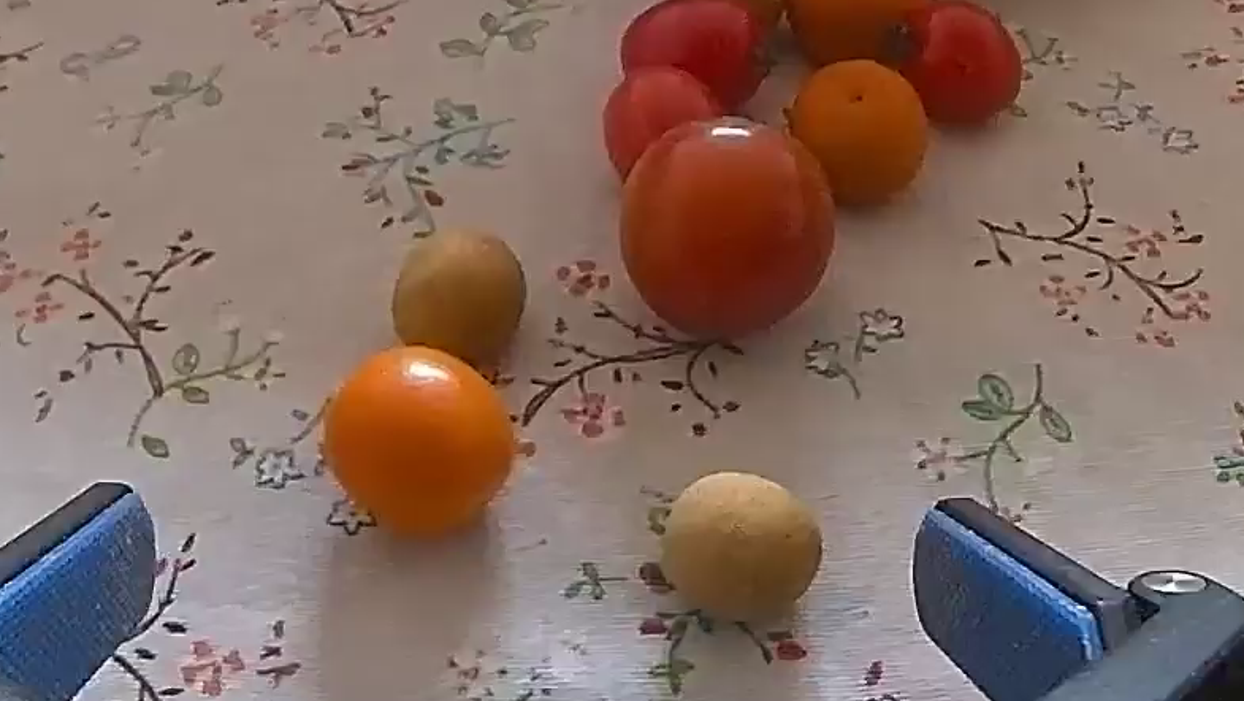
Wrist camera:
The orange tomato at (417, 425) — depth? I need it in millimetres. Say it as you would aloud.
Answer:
One hundred ninety-eight millimetres
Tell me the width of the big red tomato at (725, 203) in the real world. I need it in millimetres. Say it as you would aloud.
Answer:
Forty-one millimetres
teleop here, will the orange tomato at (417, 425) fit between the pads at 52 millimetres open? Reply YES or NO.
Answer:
YES
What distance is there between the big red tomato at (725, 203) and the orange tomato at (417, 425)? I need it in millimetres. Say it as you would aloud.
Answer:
Seventy millimetres
